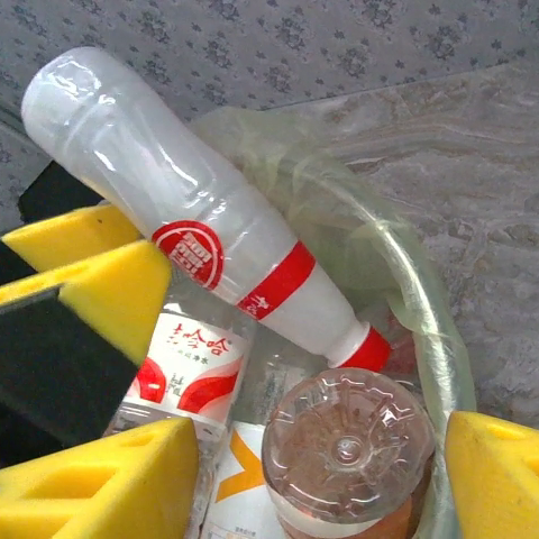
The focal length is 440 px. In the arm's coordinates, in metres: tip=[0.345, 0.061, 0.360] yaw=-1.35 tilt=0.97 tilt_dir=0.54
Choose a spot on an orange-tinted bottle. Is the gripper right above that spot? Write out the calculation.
Orange-tinted bottle: at (344, 450)
Going straight down, the gripper lands at: (386, 448)
Gap right in the image ≈ -0.013 m
Gap up in the image ≈ 0.000 m
Image right, in the arm's axes = (cos(yaw), sin(yaw)) = (cos(-1.35), sin(-1.35)) = (0.219, -0.976)
Image up, in the arm's axes = (-sin(yaw), cos(yaw)) = (0.976, 0.219)
Move = gap right × image right + gap up × image up = -0.013 × (0.219, -0.976) + 0.000 × (0.976, 0.219) = (-0.003, 0.013) m
New position = tip + move = (0.345, 0.061) + (-0.003, 0.013) = (0.342, 0.074) m
Distance to move = √((-0.003)² + 0.013²) = 0.013 m
Lined up (within 0.02 m)? 0.013 < 0.02, so yes
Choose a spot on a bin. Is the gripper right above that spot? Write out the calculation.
Bin: at (422, 304)
Going straight down, the gripper lands at: (386, 448)
Gap right in the image ≈ 0.014 m
Gap up in the image ≈ 0.047 m
Image right, in the arm's axes = (cos(yaw), sin(yaw)) = (cos(-1.35), sin(-1.35)) = (0.219, -0.976)
Image up, in the arm's axes = (-sin(yaw), cos(yaw)) = (0.976, 0.219)
Move = gap right × image right + gap up × image up = 0.014 × (0.219, -0.976) + 0.047 × (0.976, 0.219) = (0.049, -0.003) m
New position = tip + move = (0.345, 0.061) + (0.049, -0.003) = (0.394, 0.058) m
Distance to move = √(0.049² + (-0.003)²) = 0.049 m
Lined up (within 0.02 m)? 0.049 ≥ 0.02, so no
